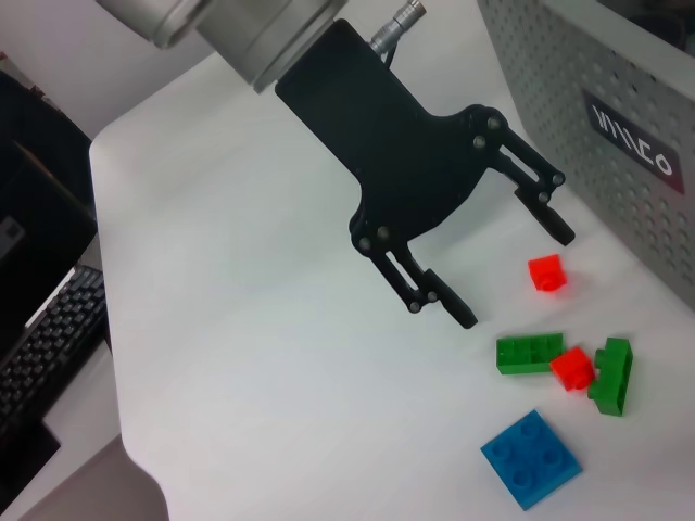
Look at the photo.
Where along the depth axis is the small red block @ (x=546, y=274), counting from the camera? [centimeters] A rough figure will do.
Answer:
33 cm
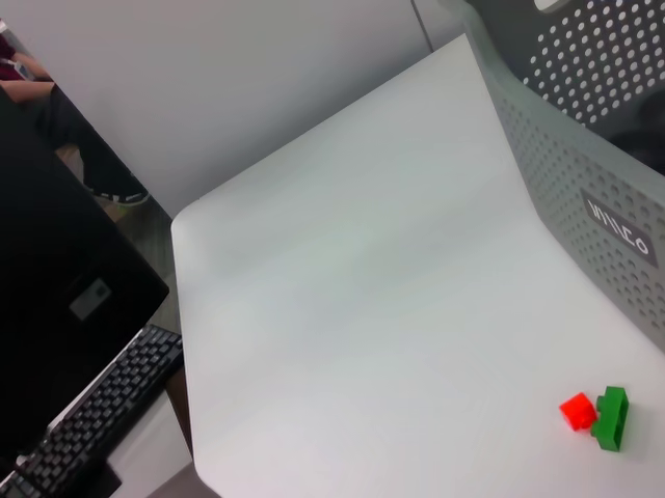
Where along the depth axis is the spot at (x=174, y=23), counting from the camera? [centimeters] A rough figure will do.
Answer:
69 cm
